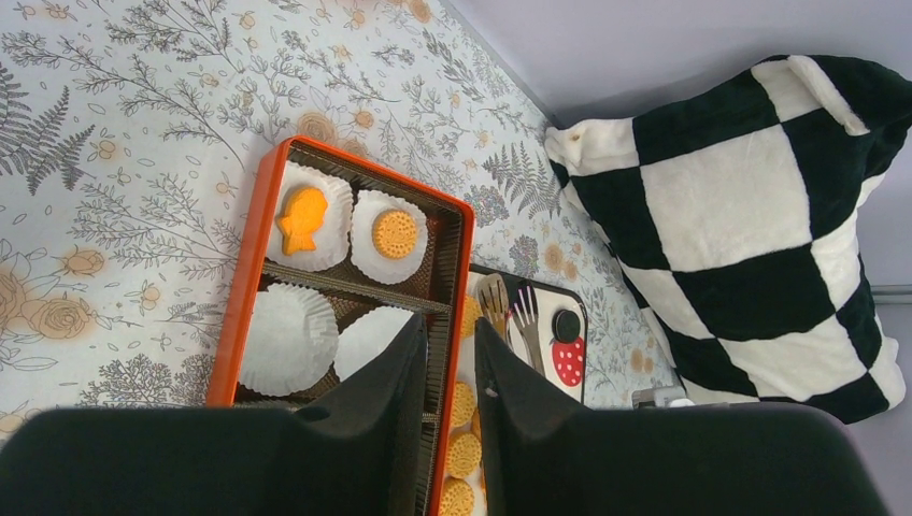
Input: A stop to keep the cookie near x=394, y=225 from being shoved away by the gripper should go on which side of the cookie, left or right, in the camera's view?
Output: Left.
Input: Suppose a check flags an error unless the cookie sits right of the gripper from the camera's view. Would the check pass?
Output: No.
